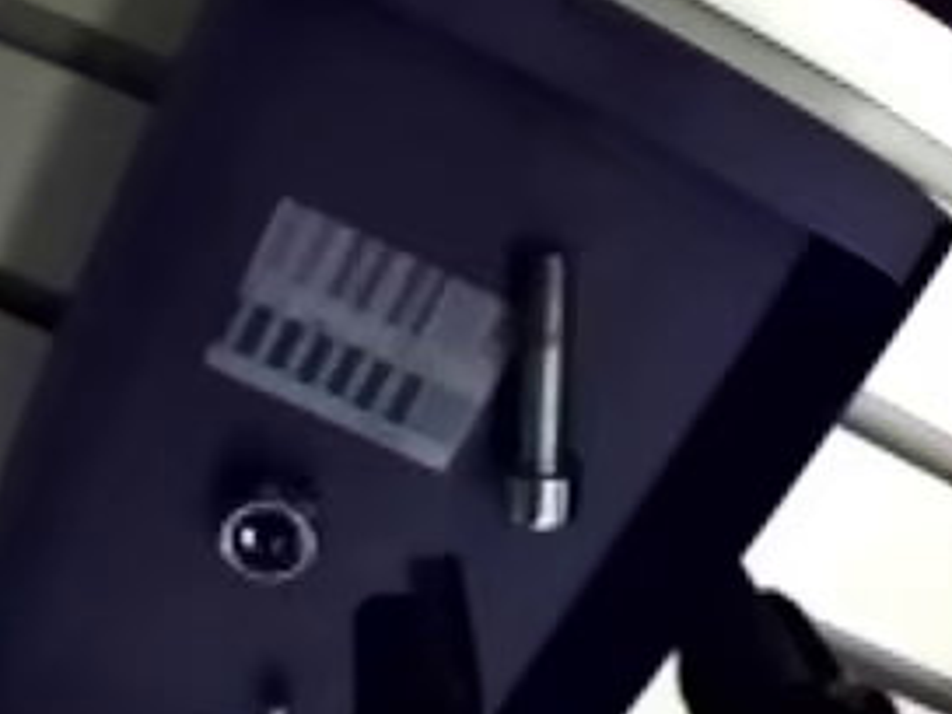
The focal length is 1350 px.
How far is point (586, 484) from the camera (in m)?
0.26
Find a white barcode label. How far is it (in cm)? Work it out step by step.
Location: (369, 341)
Endpoints: (241, 279), (492, 395)
Size in the image = sqrt((492 - 241)**2 + (395 - 279)**2) = 277 px
Actual size ~ 5.1 cm
Distance = focal length * actual size / size in the image = 1350 * 5.1 / 277 = 24.9 cm
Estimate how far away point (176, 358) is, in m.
0.25
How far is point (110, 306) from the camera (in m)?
0.23
